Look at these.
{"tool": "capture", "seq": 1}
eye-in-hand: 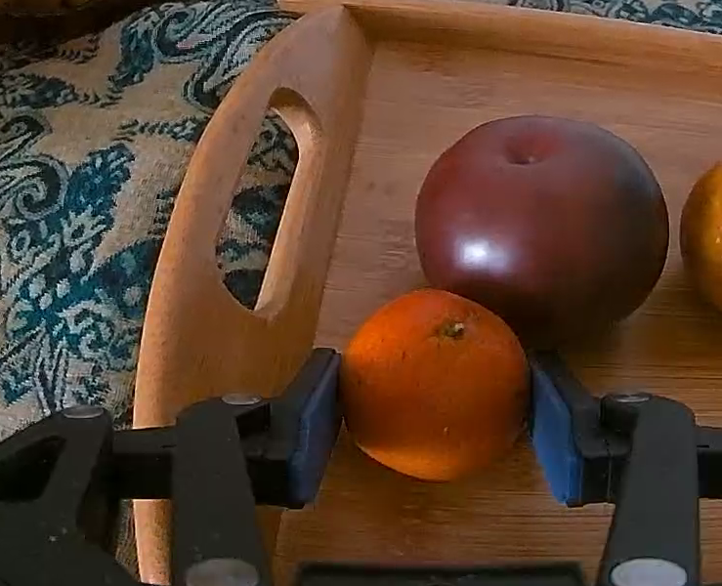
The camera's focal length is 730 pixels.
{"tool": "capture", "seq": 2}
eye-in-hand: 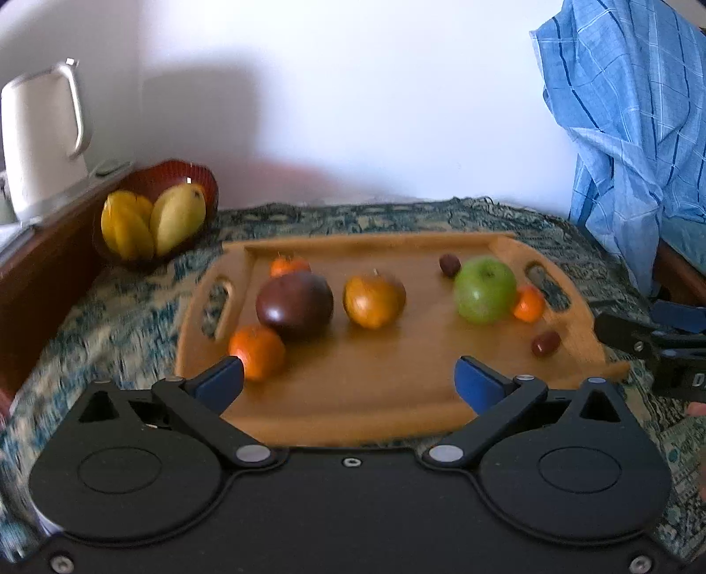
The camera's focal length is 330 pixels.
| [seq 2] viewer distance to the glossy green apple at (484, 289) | 25.9 centimeters. |
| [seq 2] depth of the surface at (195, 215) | 40.9 centimeters. |
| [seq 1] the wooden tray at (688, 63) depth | 27.9 centimeters. |
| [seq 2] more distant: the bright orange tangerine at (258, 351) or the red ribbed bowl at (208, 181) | The red ribbed bowl. |
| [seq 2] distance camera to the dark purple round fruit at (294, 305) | 25.4 centimeters. |
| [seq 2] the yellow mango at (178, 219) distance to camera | 39.3 centimeters. |
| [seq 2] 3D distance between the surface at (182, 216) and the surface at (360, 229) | 25.7 centimeters. |
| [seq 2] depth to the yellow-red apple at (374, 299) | 26.2 centimeters. |
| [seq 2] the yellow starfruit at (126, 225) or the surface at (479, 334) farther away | The yellow starfruit at (126, 225). |
